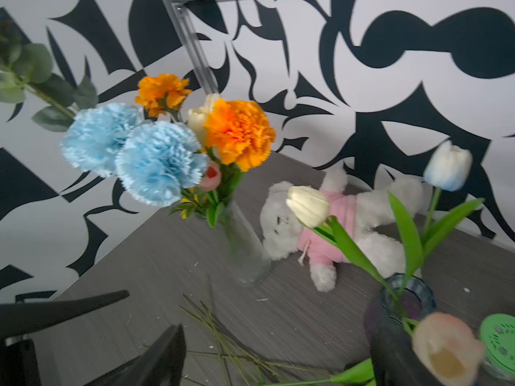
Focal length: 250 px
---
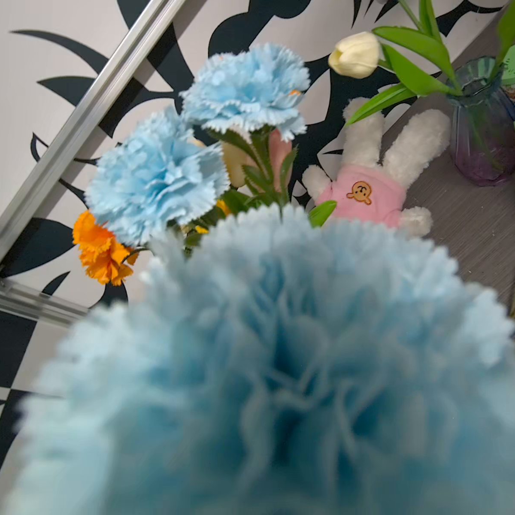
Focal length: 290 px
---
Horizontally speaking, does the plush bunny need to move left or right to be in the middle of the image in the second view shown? Left
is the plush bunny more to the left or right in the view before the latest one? Right
